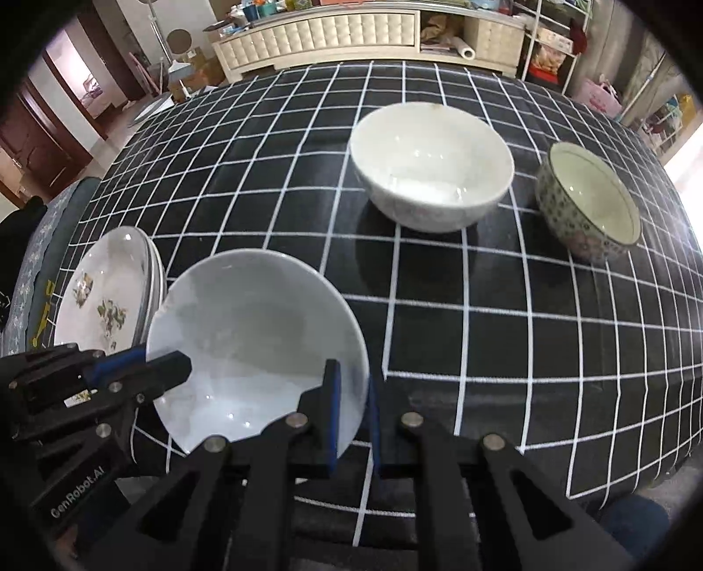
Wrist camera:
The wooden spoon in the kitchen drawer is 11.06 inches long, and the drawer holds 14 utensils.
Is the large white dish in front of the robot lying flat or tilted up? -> The large white dish is tilted up on its side.
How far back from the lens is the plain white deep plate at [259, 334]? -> 0.130 m
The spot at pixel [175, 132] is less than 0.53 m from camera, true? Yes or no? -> yes
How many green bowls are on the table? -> One green bowl
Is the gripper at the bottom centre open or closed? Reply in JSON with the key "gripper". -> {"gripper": "closed"}
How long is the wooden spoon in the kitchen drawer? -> The wooden spoon is 11.06 inches long.
